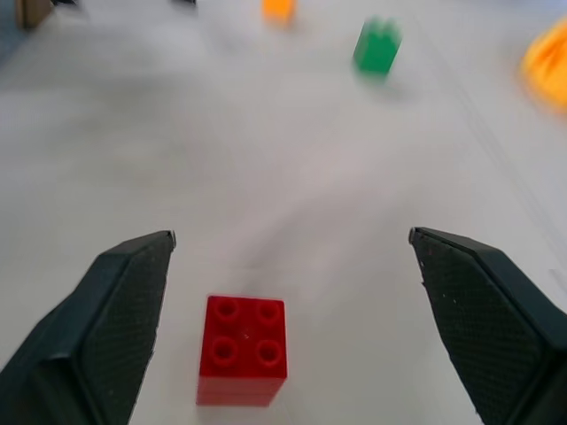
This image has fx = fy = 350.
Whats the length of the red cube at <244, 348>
In real life, the red cube at <244, 348> is about 1.8 in long.
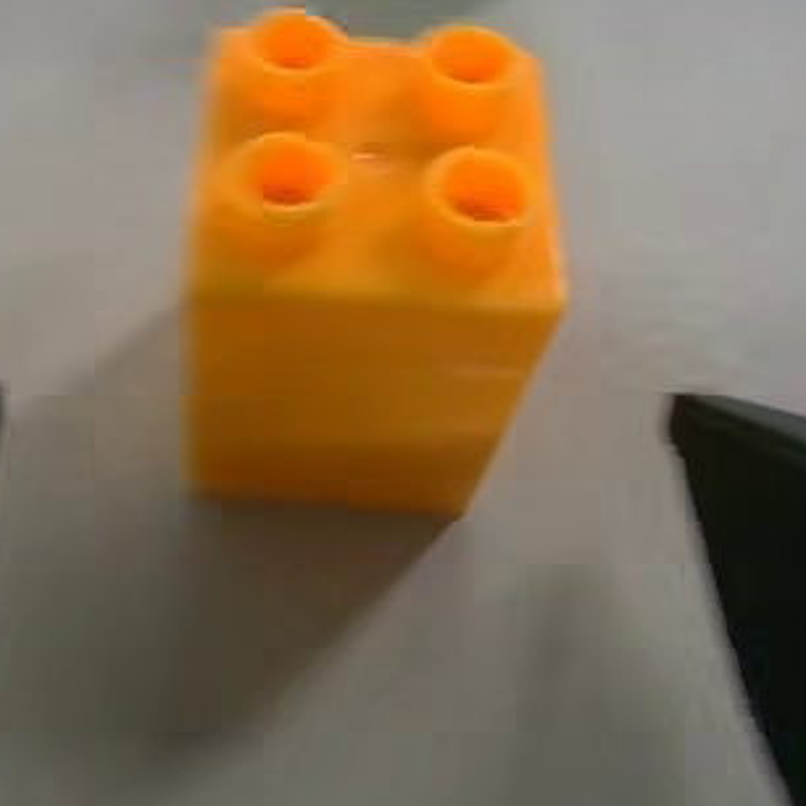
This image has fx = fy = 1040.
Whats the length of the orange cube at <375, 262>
In real life, the orange cube at <375, 262> is about 1.9 in long.
